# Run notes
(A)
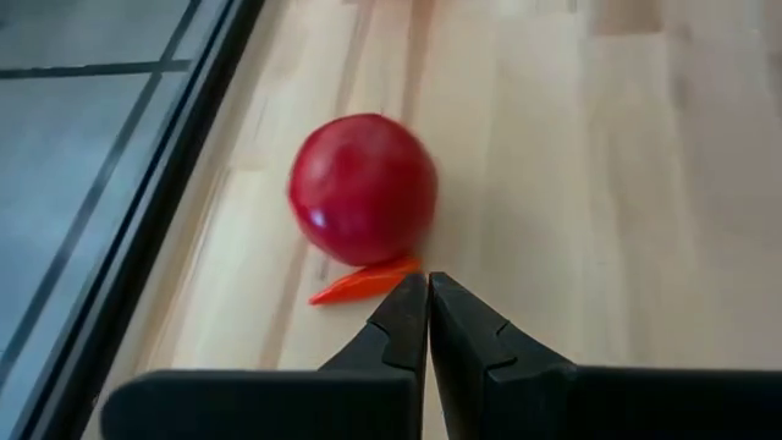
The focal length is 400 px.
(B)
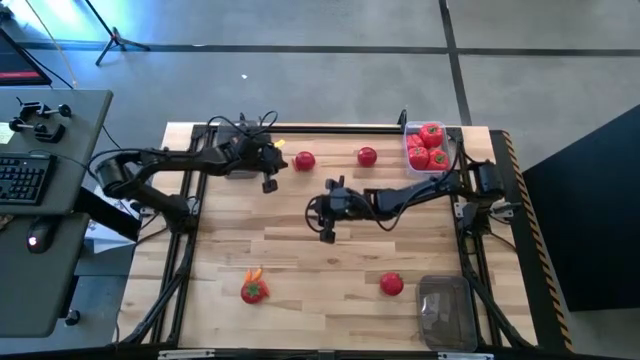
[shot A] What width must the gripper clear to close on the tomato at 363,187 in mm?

65 mm

